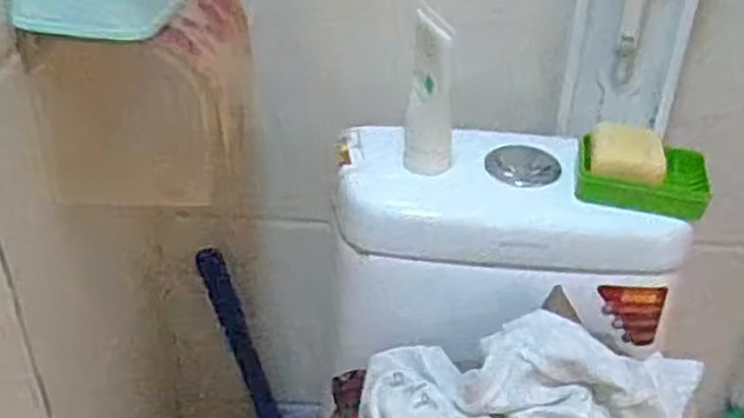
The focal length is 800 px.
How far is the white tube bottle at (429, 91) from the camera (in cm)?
68.7
